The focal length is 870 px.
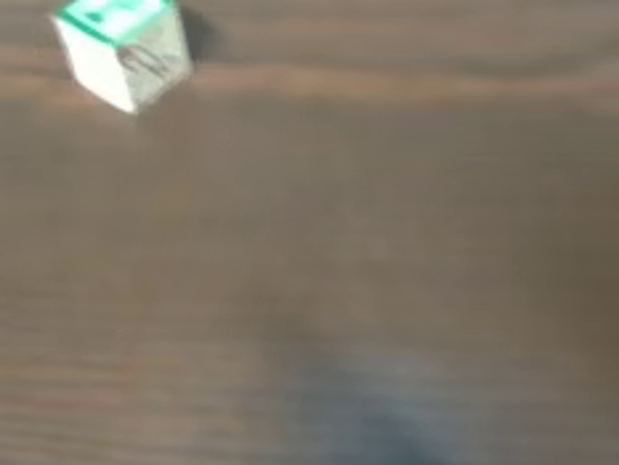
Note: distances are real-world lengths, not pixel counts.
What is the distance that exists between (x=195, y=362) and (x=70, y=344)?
36mm

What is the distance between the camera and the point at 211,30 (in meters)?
0.311

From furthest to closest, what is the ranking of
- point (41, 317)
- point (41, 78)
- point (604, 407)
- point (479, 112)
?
point (41, 78), point (479, 112), point (41, 317), point (604, 407)

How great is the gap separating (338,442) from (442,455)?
0.082 feet

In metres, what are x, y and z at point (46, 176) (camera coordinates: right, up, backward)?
(-0.085, 0.018, -0.274)

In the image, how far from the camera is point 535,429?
0.215 meters

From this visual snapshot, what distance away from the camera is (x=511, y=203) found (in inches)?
10.05

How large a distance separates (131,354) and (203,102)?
96 millimetres

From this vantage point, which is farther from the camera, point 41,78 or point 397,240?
point 41,78

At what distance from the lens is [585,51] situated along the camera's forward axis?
0.291 meters

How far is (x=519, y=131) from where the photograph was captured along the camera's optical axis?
10.72 inches

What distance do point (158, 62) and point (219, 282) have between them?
85 mm

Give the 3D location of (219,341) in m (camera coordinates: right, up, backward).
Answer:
(-0.025, -0.029, -0.235)

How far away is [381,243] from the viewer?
250 millimetres

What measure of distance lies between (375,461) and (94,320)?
86 millimetres

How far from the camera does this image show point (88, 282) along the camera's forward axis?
249 mm

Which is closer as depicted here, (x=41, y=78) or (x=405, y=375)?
(x=405, y=375)

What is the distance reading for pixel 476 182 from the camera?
261 millimetres

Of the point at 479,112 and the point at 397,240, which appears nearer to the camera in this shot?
the point at 397,240

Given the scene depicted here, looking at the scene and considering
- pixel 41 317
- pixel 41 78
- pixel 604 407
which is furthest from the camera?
pixel 41 78

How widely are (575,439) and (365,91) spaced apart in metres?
0.129

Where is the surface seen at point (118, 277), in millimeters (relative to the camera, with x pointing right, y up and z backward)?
(-55, -13, -249)

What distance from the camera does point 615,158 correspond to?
0.863 ft
